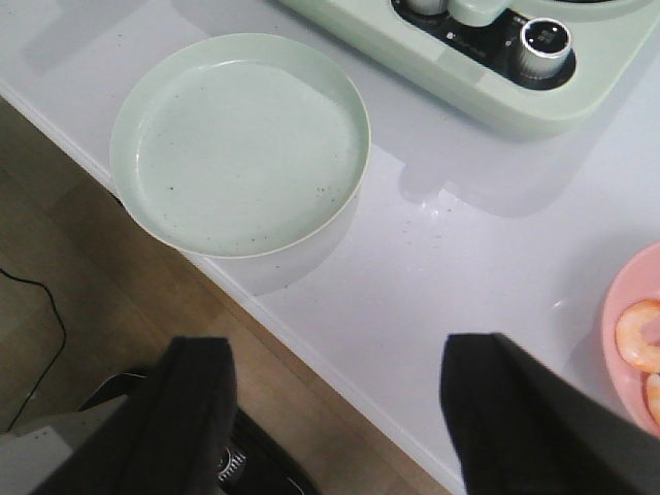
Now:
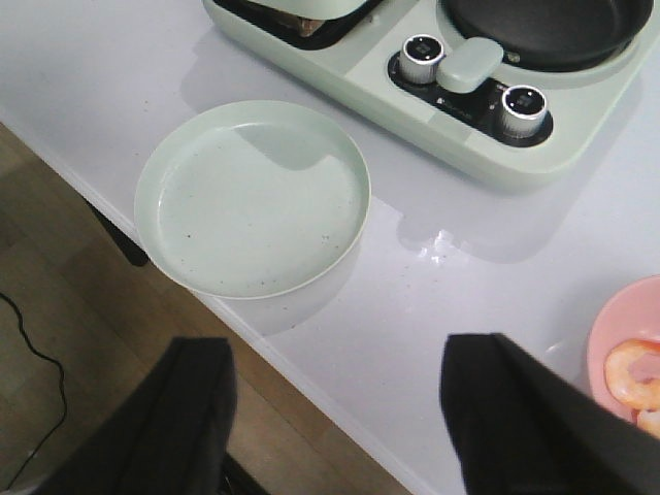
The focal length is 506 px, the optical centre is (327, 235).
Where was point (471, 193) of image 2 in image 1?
[480, 140]
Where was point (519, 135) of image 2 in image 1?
[537, 76]
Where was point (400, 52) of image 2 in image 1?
out of view
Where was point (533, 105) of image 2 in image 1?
[555, 42]
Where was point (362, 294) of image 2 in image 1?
[360, 251]
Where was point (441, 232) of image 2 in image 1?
[446, 183]
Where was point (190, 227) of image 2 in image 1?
[173, 178]
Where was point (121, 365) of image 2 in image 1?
[115, 309]
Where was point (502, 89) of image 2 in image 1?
[521, 22]
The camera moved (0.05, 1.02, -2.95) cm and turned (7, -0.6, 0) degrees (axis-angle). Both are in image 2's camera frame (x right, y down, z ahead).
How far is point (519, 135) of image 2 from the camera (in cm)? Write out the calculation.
In image 1: (537, 76)
Lens distortion: small
Without the rotation = (537, 76) rotated by (-7, 0.6, 0) degrees = (537, 141)
Disparity in x = 537 − 519 = 18 px
Pixels from centre = 537 − 327 = 210 px
Depth = (focal length × move right − pixels from centre × move ahead) / disparity = (506 × 0.05 − 210 × (-2.95)) / 18 = (25.3 − (-619.5)) / 18 = 644.8 / 18 = 35.8 cm
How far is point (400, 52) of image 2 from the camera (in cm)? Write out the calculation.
In image 1: out of view, so can't triangulate
Depth ≈ 39.1 cm
